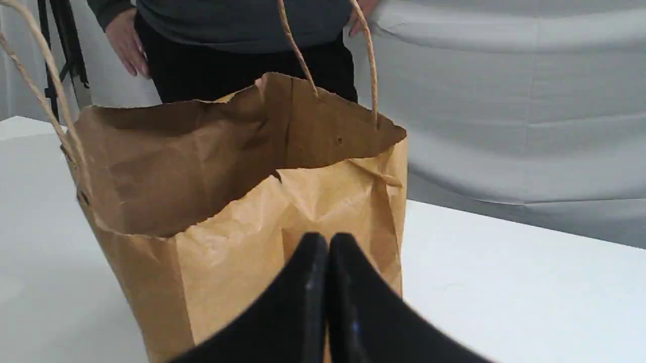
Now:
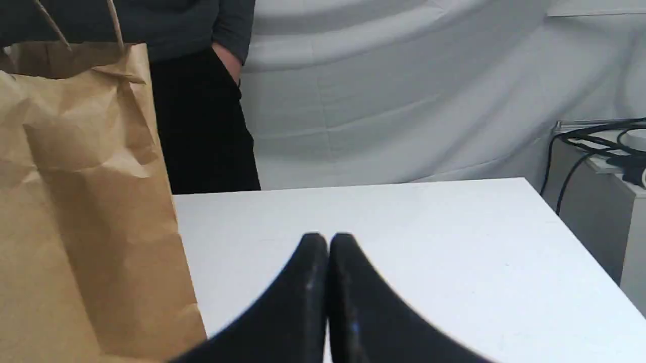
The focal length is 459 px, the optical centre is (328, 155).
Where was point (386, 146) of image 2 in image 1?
[595, 156]
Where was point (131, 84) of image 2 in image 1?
[387, 187]
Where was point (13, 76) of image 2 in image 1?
[279, 176]
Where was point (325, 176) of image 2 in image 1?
[510, 172]
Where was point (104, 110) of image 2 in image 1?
[357, 214]
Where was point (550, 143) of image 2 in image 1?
out of view
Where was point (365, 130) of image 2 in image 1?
[573, 134]
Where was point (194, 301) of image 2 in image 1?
out of view
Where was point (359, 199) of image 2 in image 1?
[572, 256]
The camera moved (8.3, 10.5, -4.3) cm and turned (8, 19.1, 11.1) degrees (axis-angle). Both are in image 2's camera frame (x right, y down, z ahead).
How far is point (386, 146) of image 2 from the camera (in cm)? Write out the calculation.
In image 1: (595, 156)
Lens distortion: small
With the camera's turn undone = (595, 156) rotated by (-8, -19.1, -11.1) degrees = (421, 185)
Shift in y = 185 - 146 = 39 px
Pixels from centre = 185 - 155 = 30 px
Depth = (focal length · move down - pixels from centre · move ahead) / shift = (459 · 10.5 - 30 · (-4.3)) / 39 = (4819.5 - (-129)) / 39 = 4948.5 / 39 = 126.9 cm
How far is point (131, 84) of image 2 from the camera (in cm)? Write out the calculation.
In image 1: (387, 187)
Lens distortion: small
With the camera's turn undone = (387, 187) rotated by (-8, -19.1, -11.1) degrees = (244, 256)
Shift in y = 256 - 84 = 172 px
Pixels from centre = 256 - 155 = 101 px
Depth = (focal length · move down - pixels from centre · move ahead) / shift = (459 · 10.5 - 101 · (-4.3)) / 172 = (4819.5 - (-434.3)) / 172 = 5253.8 / 172 = 30.5 cm
